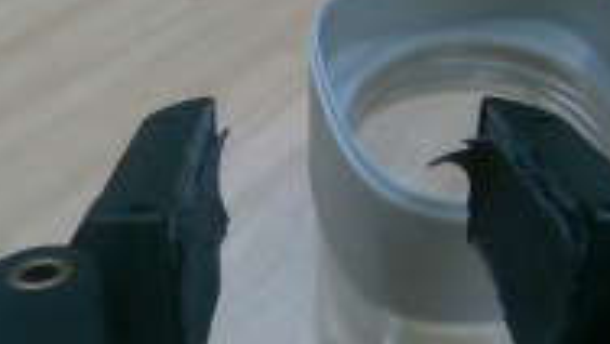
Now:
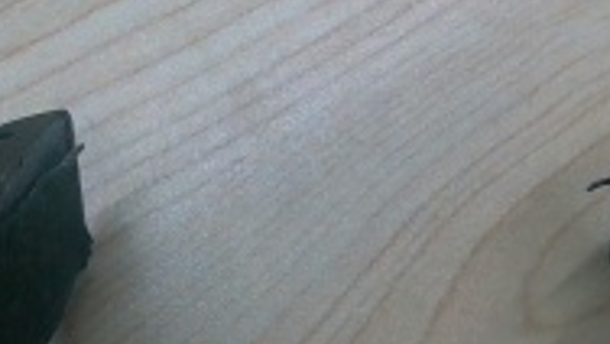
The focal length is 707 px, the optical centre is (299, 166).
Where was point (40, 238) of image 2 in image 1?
on the gripper
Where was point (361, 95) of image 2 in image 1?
out of view
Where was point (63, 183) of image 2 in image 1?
on the gripper
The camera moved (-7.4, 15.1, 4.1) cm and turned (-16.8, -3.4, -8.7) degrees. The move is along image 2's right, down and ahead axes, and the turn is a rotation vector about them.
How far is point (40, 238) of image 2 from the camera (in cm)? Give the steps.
Match in image 1: it moves with the camera, so can't triangulate
Depth ≈ 8.0 cm
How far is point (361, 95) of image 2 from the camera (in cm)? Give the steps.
Match in image 1: out of view, so can't triangulate
Depth ≈ 11.5 cm
